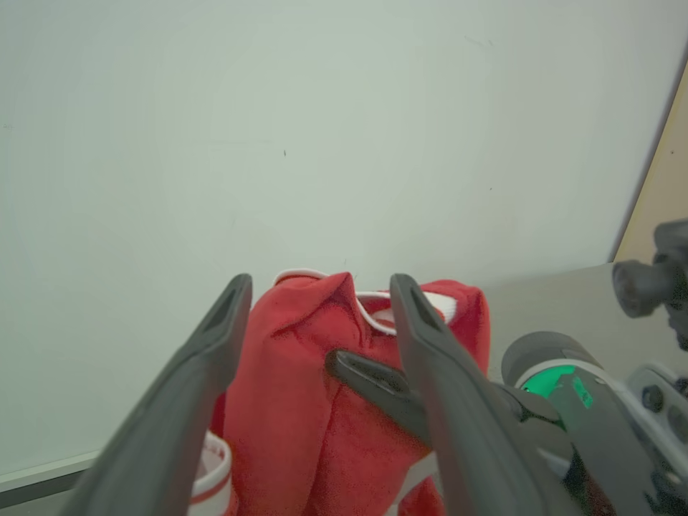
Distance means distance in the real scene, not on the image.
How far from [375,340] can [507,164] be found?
2.758 ft

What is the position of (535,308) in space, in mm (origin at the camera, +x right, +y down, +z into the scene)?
(389, 103, 717)

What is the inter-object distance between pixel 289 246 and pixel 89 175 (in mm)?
323

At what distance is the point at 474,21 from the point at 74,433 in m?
1.028

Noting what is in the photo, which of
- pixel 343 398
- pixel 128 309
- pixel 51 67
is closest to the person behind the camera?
pixel 343 398

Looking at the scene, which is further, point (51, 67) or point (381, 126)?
point (381, 126)

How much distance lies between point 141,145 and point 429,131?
20.79 inches

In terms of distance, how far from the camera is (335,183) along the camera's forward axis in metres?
0.644

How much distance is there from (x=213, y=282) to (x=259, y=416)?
1.478 ft

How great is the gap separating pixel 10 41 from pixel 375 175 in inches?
21.99

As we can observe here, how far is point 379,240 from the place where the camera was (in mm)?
744

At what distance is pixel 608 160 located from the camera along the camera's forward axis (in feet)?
3.664

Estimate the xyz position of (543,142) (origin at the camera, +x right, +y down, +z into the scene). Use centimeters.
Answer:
(51.0, -29.5, 91.8)

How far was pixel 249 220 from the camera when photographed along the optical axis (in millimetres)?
577

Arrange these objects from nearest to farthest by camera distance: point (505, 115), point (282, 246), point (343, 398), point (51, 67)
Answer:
point (343, 398)
point (51, 67)
point (282, 246)
point (505, 115)

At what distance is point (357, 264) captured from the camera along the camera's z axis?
0.729 metres

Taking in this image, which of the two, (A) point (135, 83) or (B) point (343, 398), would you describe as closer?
(B) point (343, 398)

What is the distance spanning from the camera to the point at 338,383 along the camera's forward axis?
173 mm

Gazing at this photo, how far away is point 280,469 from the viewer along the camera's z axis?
6.32 inches

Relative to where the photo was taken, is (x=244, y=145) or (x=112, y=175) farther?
(x=244, y=145)

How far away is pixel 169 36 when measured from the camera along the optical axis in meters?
0.438

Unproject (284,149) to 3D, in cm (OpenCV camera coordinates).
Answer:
(-9.6, -17.8, 57.2)

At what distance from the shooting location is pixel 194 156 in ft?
1.642
